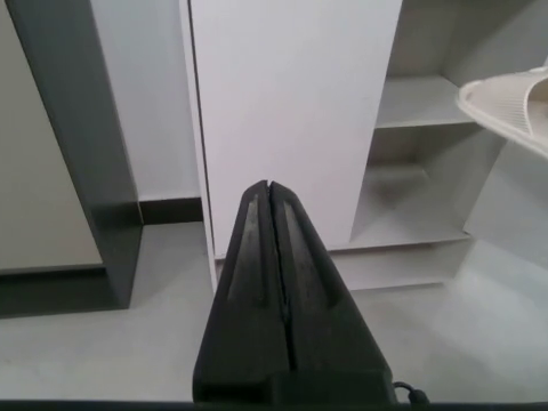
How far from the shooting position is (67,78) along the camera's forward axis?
19.02 inches

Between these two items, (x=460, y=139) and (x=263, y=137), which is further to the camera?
(x=460, y=139)

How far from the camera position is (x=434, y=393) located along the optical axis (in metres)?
0.61

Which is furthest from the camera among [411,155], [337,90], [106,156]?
[411,155]

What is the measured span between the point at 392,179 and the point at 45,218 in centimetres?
64.5

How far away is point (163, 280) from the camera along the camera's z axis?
751 mm

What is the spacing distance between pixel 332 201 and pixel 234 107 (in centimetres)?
21.9

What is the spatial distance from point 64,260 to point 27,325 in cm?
19.4

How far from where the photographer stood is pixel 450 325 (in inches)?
28.18

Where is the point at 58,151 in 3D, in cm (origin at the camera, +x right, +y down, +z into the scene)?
(-28.0, -7.1, 46.0)

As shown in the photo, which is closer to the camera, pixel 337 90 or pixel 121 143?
pixel 337 90

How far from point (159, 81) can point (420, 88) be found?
18.47 inches

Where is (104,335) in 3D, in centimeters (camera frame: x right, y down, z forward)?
(-31.1, 23.8, 65.2)

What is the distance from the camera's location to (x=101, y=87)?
24.34 inches

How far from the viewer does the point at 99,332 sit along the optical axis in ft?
2.15

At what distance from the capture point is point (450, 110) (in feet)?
2.01

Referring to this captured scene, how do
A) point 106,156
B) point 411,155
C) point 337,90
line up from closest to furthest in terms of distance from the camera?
point 337,90
point 106,156
point 411,155

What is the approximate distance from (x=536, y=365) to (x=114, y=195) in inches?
31.00

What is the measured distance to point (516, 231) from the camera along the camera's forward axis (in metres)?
0.62

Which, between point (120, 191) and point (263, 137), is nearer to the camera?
point (263, 137)

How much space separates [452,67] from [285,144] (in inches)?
15.04

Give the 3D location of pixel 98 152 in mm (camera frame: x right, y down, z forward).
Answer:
(-288, -87, 590)

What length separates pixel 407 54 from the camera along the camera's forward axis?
710mm
